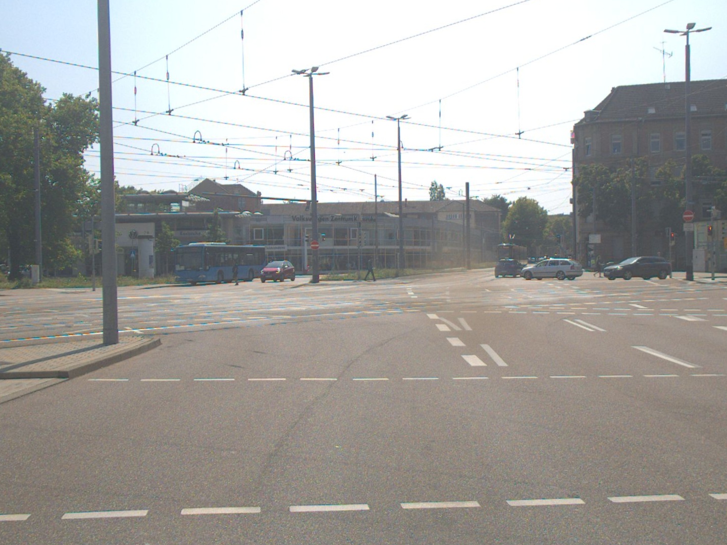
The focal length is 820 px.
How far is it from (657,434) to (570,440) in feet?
2.95

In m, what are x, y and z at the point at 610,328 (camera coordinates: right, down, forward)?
(5.65, 1.23, 18.64)

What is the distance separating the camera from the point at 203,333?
1736cm

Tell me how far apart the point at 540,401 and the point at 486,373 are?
227 centimetres

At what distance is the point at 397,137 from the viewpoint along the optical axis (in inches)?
3023

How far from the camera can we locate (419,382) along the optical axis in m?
10.7

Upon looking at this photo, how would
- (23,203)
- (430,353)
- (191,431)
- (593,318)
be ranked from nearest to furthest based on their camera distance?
(191,431) → (430,353) → (593,318) → (23,203)

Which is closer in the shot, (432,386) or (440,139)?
(432,386)

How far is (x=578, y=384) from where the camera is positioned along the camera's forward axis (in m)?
10.4

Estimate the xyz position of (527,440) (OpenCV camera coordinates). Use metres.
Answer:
(1.42, 1.38, 7.04)

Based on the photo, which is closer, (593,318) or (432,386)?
(432,386)

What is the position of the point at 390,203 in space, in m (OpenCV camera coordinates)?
(2.21, -5.49, 67.43)

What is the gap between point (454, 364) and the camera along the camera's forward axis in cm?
1259

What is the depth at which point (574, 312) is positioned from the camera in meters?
23.2

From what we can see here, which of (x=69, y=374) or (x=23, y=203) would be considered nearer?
(x=69, y=374)

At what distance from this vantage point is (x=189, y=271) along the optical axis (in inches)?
2399

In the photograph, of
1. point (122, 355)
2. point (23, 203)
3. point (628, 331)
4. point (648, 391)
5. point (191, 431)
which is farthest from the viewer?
point (23, 203)

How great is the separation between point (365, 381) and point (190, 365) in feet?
9.71

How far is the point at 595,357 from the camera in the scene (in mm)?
13593

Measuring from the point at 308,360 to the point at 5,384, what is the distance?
4622mm

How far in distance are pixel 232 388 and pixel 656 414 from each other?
4.95 metres

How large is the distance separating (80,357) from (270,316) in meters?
10.3

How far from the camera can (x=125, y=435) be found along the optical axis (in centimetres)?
739
